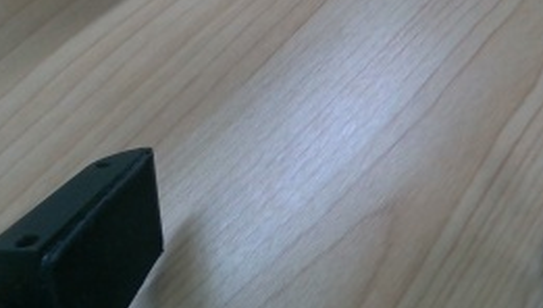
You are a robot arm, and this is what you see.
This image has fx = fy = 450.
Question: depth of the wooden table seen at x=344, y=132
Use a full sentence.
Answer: Looking through the camera, the wooden table seen at x=344, y=132 is about 12.0 cm away.

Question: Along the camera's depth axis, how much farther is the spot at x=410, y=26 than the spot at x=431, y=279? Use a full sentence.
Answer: The extra depth of the spot at x=410, y=26 over the spot at x=431, y=279 is 3.3 cm.

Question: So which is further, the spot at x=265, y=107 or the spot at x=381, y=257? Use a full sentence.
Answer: From the camera's viewpoint, the farther of the spot at x=265, y=107 and the spot at x=381, y=257 is the spot at x=265, y=107.

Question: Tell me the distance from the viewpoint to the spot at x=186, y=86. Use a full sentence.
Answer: The camera's distance to the spot at x=186, y=86 comes out to 13.1 cm.

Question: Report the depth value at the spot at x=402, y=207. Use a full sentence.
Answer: The spot at x=402, y=207 sits 10.9 cm from the camera.

